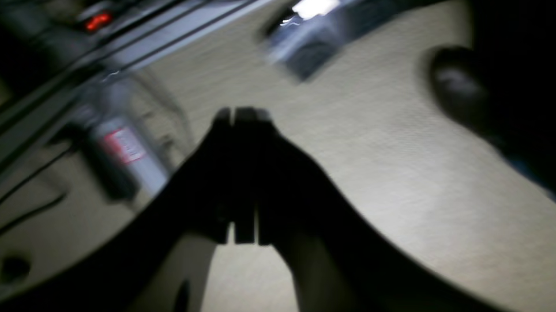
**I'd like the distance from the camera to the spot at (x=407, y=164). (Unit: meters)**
~0.736 m

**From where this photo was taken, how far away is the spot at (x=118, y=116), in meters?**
~0.547 m

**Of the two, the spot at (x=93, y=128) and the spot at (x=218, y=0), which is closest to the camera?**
The spot at (x=218, y=0)

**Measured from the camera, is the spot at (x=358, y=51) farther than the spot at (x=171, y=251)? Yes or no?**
Yes

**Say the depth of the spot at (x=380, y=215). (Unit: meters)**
~0.809 m

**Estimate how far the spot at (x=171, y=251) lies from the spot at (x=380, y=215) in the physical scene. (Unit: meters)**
~0.807 m

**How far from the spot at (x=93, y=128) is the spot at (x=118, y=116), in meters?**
~0.054 m

